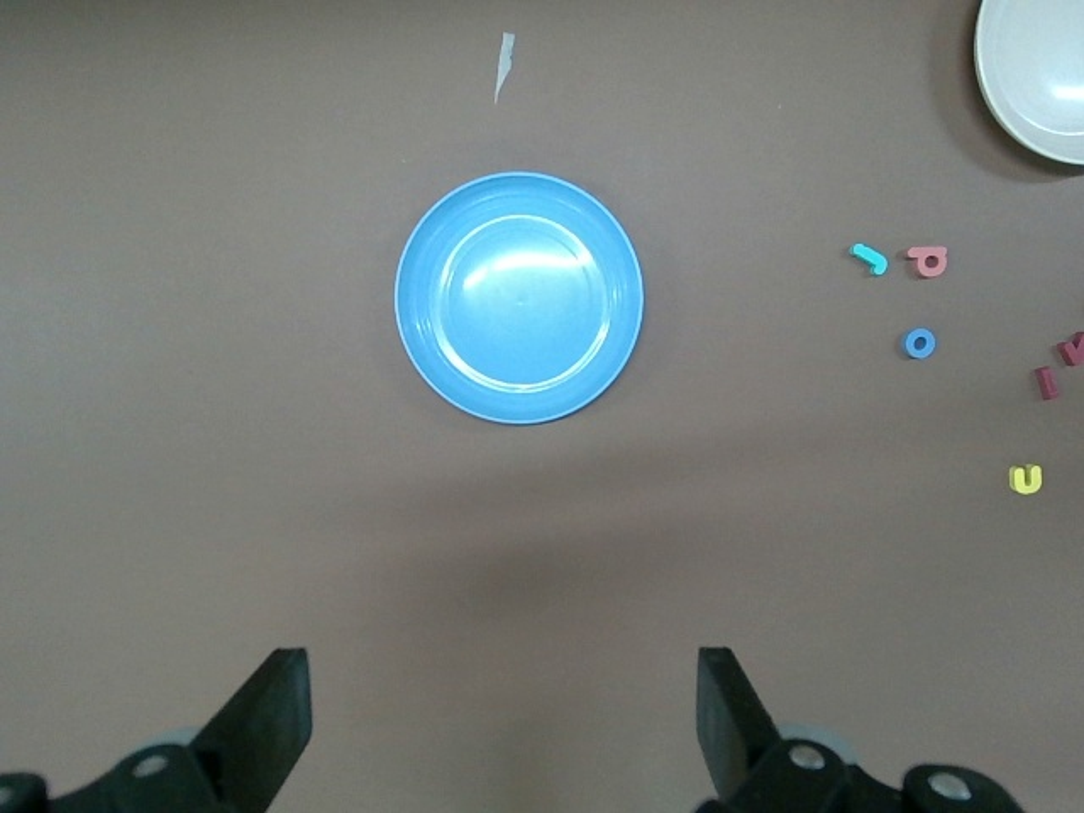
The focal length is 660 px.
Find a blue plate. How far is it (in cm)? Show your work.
Location: (517, 287)
Opposite edges: (519, 173), (519, 422)
Span in pixels = 422 − 173 = 249 px
Real span ≈ 19.7 cm
Depth = focal length × real span ÷ span in pixels = 660 × 19.7 ÷ 249 = 52.2 cm
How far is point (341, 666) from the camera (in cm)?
58.5
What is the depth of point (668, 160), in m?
0.533
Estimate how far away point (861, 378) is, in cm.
55.6
